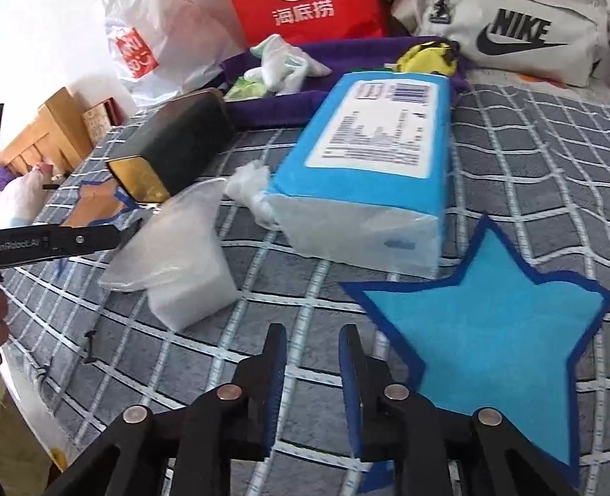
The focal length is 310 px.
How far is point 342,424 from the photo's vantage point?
12.9 centimetres

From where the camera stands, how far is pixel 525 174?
0.19m

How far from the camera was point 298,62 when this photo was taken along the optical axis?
309 mm

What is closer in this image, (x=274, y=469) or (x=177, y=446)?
(x=177, y=446)

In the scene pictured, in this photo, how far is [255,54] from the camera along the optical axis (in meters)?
0.36

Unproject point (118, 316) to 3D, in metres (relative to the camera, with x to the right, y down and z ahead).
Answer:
(-0.144, 0.052, 0.204)

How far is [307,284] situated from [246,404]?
4.35 inches

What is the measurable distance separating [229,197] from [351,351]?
193 mm

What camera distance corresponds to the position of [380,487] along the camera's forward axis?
102 mm

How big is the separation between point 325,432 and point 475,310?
0.323 feet

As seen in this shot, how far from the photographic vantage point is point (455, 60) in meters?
0.23

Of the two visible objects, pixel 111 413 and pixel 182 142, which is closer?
pixel 111 413

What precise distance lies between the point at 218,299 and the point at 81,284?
0.571ft

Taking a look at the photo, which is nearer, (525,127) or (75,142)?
(525,127)

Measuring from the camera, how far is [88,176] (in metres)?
0.40

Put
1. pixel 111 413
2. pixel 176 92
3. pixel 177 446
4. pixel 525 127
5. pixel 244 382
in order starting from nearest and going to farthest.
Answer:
pixel 177 446 → pixel 244 382 → pixel 111 413 → pixel 525 127 → pixel 176 92

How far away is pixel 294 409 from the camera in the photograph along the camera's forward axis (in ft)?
0.46

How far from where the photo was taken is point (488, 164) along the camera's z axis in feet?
0.69

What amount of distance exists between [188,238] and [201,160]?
135 millimetres

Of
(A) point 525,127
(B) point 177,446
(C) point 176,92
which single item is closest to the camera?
(B) point 177,446

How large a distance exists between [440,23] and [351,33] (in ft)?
0.44

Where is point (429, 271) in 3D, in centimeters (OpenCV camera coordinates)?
(6.9, 1.3, 16.0)

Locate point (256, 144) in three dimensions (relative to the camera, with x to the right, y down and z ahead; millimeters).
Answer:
(-49, -105, 299)
